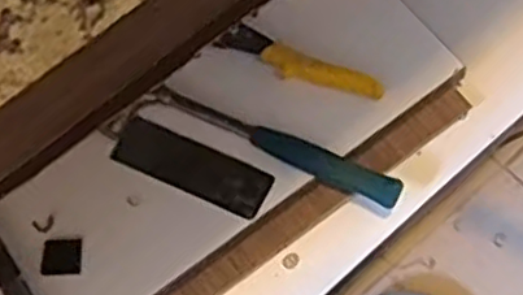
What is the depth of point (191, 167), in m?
0.65
